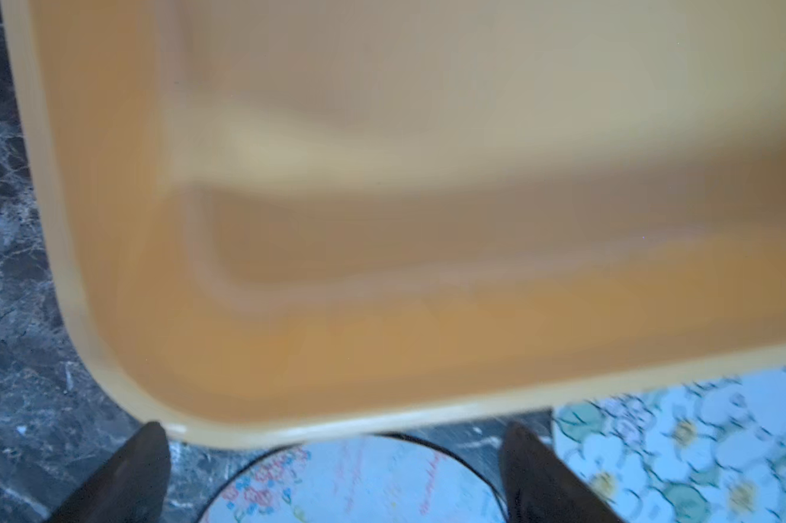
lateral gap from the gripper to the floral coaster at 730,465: Right: 20.5 cm.
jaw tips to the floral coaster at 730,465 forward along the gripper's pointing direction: 6.7 cm.
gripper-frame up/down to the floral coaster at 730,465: Down: 11.4 cm.
